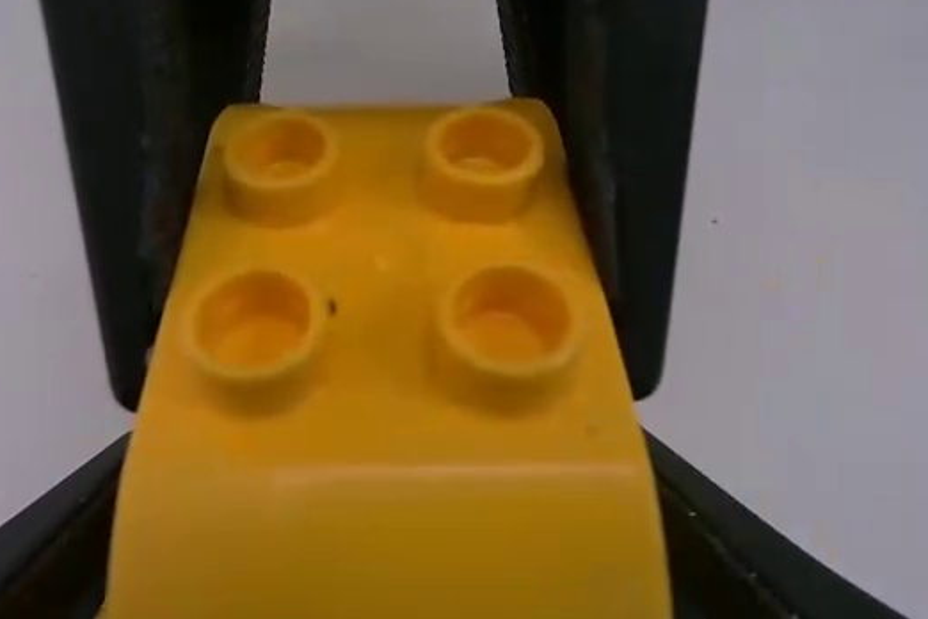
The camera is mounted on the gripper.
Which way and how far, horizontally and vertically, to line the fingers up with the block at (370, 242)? Left 1 mm; up 42 mm
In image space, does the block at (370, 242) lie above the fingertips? Yes
